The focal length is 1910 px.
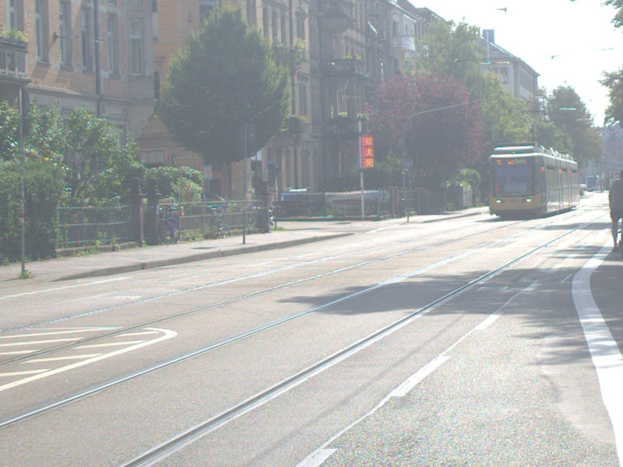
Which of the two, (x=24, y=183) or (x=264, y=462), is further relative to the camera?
(x=24, y=183)

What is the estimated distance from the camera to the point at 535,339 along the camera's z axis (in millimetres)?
17697

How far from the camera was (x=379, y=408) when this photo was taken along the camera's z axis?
501 inches

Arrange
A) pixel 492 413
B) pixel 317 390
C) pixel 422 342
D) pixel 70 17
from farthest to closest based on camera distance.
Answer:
pixel 70 17 > pixel 422 342 > pixel 317 390 > pixel 492 413

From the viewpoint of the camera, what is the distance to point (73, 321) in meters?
22.2

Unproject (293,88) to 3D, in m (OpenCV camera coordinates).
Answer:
(-0.71, -5.76, 76.67)

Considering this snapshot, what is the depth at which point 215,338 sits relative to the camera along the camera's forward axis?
19078 mm

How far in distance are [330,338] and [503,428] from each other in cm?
723

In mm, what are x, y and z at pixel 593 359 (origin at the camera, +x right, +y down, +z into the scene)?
(2287, 1012, 15547)

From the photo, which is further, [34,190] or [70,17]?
[70,17]

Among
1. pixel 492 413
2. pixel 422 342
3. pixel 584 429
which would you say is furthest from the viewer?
pixel 422 342

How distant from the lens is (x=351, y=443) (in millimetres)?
10938

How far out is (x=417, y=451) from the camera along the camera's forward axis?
10552mm

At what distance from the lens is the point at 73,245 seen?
44.4 meters

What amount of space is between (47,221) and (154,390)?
28602mm

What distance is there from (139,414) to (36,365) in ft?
13.5

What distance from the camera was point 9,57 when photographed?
5557 cm

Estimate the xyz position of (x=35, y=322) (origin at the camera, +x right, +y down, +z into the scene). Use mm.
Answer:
(-3227, 1030, 22417)

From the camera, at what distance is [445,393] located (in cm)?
1331

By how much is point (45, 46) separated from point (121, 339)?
39854 mm

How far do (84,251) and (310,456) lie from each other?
113ft

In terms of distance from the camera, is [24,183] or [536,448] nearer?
[536,448]

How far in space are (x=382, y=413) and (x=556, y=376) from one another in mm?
2686
